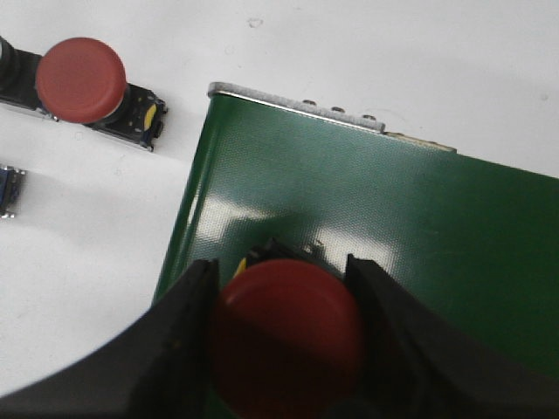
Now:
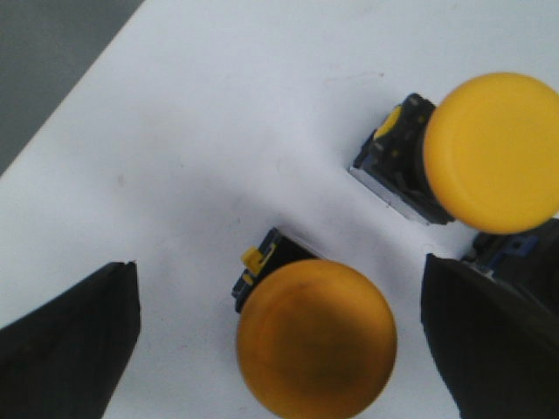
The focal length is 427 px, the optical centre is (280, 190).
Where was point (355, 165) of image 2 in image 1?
out of view
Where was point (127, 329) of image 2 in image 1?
on the gripper
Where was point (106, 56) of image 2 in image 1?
out of view
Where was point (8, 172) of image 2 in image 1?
out of view
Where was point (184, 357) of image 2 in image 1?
out of view
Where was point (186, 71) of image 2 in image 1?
out of view
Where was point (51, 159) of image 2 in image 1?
out of view
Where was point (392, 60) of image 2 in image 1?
[12, 33]
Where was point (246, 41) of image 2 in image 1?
out of view
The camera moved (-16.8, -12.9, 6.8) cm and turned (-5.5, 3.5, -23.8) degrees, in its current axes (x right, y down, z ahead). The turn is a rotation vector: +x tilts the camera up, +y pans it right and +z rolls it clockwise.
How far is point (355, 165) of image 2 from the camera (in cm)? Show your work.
Same point in image 1: out of view, so can't triangulate
Depth: about 16.0 cm
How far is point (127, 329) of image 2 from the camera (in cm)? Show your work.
Same point in image 1: it moves with the camera, so can't triangulate
Depth: about 9.7 cm
